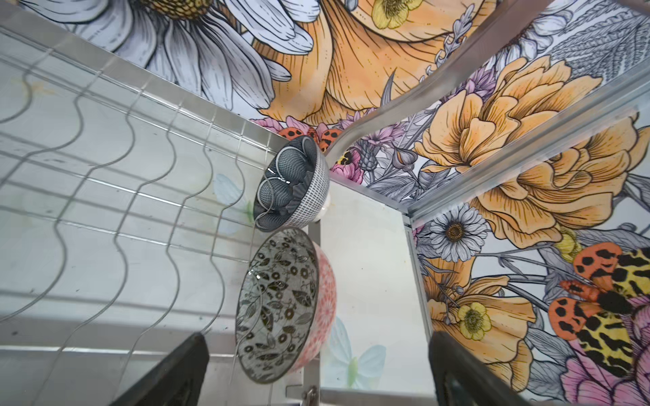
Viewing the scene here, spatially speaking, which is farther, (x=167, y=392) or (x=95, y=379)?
(x=95, y=379)

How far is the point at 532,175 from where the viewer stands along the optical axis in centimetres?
40.3

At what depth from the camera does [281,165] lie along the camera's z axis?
30.3cm

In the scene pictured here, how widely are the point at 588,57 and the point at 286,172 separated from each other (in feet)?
1.401

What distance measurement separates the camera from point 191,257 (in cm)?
21.8

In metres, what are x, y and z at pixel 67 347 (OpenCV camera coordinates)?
(-0.172, 0.085, 0.155)

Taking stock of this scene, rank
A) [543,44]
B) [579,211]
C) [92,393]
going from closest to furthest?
[92,393]
[543,44]
[579,211]

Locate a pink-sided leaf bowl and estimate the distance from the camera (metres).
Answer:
(282, 308), 0.240 metres

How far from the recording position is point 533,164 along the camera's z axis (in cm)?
40.3

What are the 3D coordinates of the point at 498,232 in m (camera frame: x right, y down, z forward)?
(0.337, 0.031, 0.425)

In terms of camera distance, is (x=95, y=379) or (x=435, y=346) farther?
(x=95, y=379)

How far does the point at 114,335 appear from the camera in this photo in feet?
0.555

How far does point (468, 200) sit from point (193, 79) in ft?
1.810

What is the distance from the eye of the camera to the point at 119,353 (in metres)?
0.167

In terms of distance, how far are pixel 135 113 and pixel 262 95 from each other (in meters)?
0.167

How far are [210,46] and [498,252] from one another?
55.6 centimetres

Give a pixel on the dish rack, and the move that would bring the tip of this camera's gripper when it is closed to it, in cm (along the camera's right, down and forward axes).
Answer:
(141,197), offset (-16.7, -6.6, 12.1)

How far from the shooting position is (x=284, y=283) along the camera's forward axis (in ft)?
0.814

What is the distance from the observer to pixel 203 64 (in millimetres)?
313

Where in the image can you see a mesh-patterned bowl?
(291,182)
